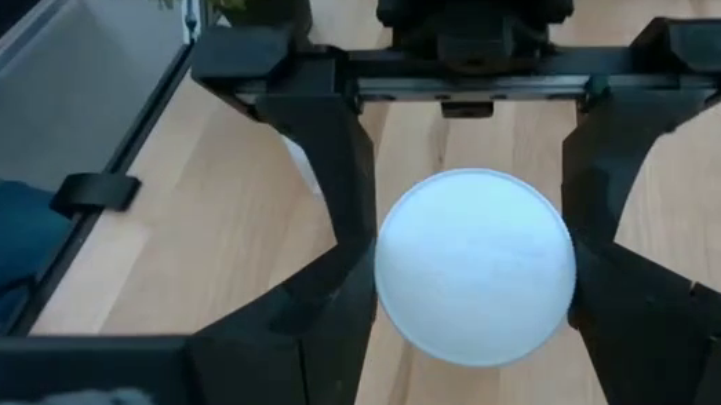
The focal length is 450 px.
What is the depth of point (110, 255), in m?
0.29
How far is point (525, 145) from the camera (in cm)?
30.8
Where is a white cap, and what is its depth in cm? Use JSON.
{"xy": [473, 255], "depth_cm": 10.1}
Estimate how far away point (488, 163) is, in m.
0.30
